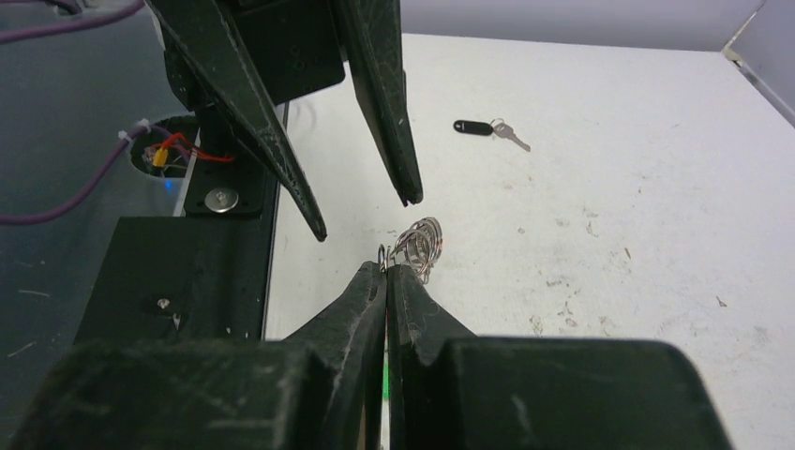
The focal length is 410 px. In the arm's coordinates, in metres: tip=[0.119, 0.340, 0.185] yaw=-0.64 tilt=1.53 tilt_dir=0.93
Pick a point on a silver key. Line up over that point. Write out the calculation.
Silver key: at (503, 131)
Spot straight below the gripper: (363, 404)
Gap right in the picture ≈ 0.156 m
Gap up in the picture ≈ 0.315 m
Picture right, in the arm's axes = (cos(yaw), sin(yaw)) = (cos(-0.64), sin(-0.64)) = (0.802, -0.597)
Picture up, in the arm's axes = (-sin(yaw), cos(yaw)) = (0.597, 0.802)
Move = gap right × picture right + gap up × picture up = 0.156 × (0.802, -0.597) + 0.315 × (0.597, 0.802) = (0.313, 0.159) m
New position = tip + move = (0.119, 0.340) + (0.313, 0.159) = (0.432, 0.499) m
Length of the move = √(0.313² + 0.159²) = 0.351 m
Lined up before the move (within 0.02 m)? 0.351 ≥ 0.02, so no
